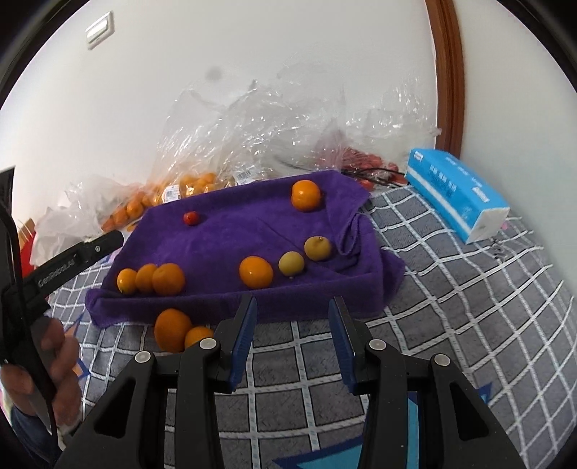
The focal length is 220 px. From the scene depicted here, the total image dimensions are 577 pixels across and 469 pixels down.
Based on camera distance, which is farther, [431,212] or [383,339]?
[431,212]

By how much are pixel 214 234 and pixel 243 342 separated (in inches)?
9.44

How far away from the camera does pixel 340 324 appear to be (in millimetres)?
91

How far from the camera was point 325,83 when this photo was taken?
0.743ft

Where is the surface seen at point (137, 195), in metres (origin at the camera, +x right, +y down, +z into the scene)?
(-0.353, -0.114, 0.407)

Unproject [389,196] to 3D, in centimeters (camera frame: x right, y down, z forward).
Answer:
(14.1, -7.2, 29.6)

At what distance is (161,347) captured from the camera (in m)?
0.16

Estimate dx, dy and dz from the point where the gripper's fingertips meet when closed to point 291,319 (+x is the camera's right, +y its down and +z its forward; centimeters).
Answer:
(-0.2, 2.8, 5.8)

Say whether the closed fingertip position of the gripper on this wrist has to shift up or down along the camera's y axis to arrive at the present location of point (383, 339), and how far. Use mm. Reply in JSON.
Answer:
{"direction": "down", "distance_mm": 40}

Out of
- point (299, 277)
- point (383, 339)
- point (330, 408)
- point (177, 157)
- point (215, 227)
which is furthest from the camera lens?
point (177, 157)

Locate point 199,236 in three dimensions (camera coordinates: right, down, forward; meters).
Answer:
(-0.132, -0.012, 0.299)

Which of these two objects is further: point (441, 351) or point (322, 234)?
point (322, 234)

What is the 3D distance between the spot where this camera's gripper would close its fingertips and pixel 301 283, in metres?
0.09

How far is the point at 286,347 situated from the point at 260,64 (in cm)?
47.4

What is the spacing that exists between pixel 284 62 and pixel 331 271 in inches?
16.11

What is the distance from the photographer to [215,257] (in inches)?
10.30

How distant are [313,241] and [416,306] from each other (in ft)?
0.39

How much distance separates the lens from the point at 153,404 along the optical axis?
0.154 ft

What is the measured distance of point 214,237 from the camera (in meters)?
0.29

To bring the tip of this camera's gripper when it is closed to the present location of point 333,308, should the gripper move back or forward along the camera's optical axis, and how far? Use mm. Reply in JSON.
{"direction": "back", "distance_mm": 26}

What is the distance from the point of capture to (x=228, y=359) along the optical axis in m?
0.07

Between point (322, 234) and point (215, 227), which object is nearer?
point (322, 234)

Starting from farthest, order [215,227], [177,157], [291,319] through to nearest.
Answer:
[177,157] > [215,227] > [291,319]

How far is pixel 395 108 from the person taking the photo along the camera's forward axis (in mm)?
332

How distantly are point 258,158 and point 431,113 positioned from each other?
0.45 m

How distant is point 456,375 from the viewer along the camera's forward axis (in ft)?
0.17

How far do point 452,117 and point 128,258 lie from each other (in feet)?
2.37
